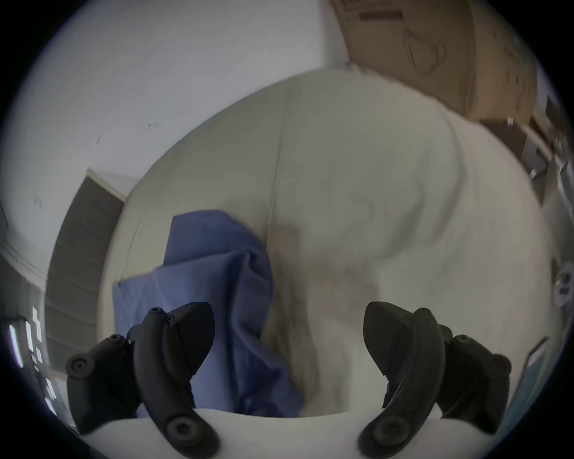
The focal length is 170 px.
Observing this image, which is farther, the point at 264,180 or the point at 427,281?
the point at 264,180

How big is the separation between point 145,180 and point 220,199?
2.920 ft

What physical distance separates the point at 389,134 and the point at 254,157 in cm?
19.1

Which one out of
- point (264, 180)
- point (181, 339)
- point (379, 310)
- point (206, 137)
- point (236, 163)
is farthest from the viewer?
point (206, 137)

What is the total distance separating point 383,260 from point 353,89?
30.9cm

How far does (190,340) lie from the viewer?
6.6cm

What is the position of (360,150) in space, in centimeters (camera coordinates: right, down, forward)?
(8.2, -8.8, 16.5)

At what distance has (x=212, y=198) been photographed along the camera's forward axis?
24.7 cm

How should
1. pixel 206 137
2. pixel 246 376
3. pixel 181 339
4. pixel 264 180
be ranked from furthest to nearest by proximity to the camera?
pixel 206 137, pixel 264 180, pixel 246 376, pixel 181 339

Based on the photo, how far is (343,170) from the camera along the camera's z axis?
0.164 meters

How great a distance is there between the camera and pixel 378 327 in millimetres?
77

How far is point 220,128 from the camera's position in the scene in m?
0.395

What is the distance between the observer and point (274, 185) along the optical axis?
0.645 feet

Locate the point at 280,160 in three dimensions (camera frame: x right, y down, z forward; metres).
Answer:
(-0.008, -0.090, 0.211)

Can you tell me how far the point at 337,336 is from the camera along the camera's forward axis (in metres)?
0.107

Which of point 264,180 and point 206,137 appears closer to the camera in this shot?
point 264,180

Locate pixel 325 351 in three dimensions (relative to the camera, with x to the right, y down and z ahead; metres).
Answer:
(0.029, 0.092, 0.105)

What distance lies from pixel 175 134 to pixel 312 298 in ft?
2.859

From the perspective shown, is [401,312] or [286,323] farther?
[286,323]

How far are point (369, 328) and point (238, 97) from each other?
0.753 m

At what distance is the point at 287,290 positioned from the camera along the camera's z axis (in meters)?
0.138

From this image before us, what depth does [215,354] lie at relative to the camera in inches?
4.37

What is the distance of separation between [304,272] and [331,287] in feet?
0.085
